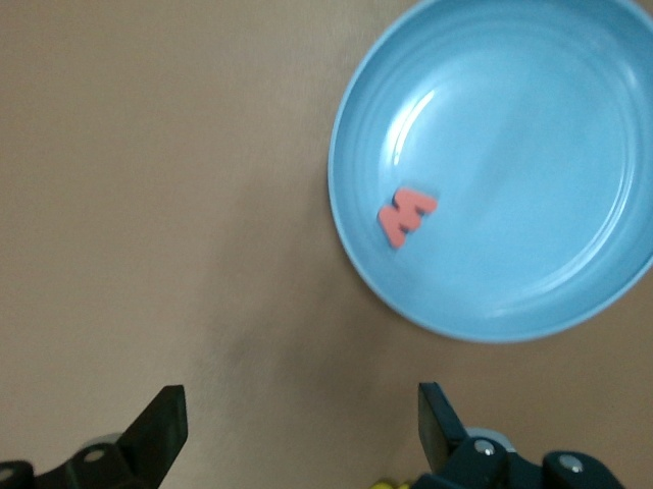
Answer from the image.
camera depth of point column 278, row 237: 248 millimeters
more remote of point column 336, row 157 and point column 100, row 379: Point column 100, row 379
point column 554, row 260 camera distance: 239 millimeters
